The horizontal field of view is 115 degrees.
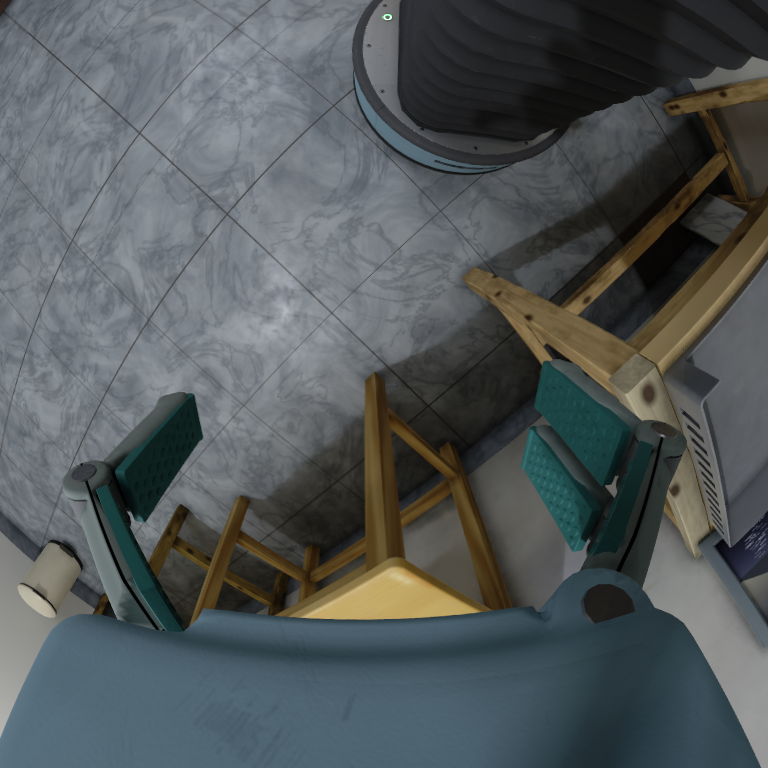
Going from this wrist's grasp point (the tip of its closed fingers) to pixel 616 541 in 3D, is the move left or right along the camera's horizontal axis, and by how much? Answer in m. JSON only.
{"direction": "right", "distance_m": 0.043}

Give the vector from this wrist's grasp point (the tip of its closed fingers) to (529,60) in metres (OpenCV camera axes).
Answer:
(0.159, -0.352, 0.149)

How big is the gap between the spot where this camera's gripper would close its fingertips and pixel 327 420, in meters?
1.041

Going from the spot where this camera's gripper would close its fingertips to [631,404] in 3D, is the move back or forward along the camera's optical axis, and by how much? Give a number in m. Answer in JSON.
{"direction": "forward", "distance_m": 0.188}

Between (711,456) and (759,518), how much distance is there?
10.26 inches

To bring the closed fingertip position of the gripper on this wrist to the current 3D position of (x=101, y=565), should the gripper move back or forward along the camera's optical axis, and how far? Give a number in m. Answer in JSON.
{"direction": "back", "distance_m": 0.073}

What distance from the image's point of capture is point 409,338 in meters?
1.059

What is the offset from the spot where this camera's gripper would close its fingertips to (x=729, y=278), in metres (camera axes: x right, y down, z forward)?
(0.367, -0.122, 0.142)

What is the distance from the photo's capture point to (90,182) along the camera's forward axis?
2.616ft

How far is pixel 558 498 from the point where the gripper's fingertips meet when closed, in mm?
70

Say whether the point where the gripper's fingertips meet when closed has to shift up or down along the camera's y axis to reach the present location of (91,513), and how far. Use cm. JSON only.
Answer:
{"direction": "down", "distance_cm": 1.9}

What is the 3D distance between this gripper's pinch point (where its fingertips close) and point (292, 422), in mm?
1062

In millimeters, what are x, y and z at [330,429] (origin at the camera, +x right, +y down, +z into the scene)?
(-165, 140, 1166)

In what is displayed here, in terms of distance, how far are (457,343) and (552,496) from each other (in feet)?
3.222

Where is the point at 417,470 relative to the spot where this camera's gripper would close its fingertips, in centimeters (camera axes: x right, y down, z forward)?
(11.8, 27.6, 111.5)

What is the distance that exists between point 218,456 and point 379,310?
0.724m

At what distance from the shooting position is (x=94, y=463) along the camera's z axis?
3.12 inches

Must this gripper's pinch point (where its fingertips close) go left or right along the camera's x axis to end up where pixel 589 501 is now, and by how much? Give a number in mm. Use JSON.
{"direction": "right", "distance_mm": 65}

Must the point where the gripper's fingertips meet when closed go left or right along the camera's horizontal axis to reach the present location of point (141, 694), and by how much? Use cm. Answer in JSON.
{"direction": "left", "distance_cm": 1.7}

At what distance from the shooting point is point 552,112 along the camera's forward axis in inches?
16.76
